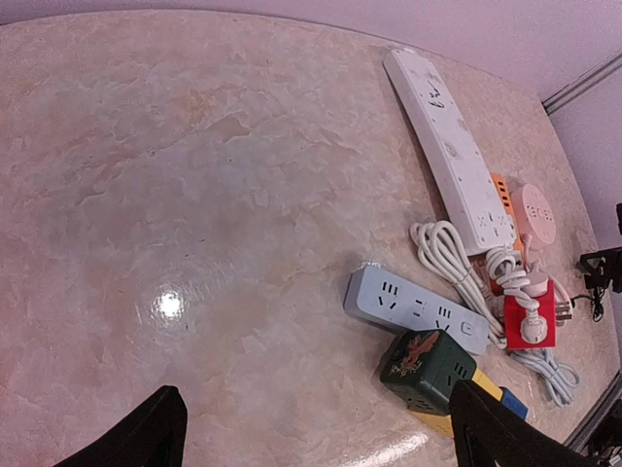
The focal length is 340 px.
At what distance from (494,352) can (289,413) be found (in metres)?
0.268

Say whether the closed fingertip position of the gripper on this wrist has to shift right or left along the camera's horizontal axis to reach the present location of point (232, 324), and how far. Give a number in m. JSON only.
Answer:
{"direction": "left", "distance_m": 0.065}

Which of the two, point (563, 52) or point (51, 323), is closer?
point (51, 323)

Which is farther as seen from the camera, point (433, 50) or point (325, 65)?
point (433, 50)

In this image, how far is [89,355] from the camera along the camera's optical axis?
214 millimetres

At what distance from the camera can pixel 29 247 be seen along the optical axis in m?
0.215

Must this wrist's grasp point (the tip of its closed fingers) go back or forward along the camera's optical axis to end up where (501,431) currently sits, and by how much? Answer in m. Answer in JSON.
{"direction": "back", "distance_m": 0.032}

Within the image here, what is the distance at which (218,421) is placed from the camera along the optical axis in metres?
0.237

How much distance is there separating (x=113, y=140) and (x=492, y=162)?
0.514 m

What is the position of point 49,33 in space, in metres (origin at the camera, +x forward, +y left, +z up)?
(0.266, 0.304, 0.232)

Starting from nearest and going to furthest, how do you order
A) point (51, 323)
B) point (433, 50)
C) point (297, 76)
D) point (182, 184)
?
1. point (51, 323)
2. point (182, 184)
3. point (297, 76)
4. point (433, 50)

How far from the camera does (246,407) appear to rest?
25.0cm

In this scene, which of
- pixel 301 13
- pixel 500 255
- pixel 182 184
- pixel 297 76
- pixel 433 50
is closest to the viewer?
pixel 182 184

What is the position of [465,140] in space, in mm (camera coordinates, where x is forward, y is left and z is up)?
(397, -194, 119)

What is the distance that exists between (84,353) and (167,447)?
18.9cm

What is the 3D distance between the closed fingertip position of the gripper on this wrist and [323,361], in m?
0.201

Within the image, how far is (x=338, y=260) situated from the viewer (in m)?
0.323

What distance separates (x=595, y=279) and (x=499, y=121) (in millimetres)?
356

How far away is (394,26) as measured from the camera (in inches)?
17.99

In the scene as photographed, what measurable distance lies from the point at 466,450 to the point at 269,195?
270mm

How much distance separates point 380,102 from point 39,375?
0.468 m

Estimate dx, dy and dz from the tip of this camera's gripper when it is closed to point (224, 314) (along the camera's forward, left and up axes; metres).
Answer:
(0.172, 0.072, -0.014)

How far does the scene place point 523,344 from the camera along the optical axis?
32.1cm

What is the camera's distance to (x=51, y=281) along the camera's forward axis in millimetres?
216

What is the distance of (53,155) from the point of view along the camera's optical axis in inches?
9.56

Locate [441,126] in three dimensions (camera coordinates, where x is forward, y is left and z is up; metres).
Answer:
(0.386, -0.158, 0.131)

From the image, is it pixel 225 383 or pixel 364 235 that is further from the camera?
pixel 364 235
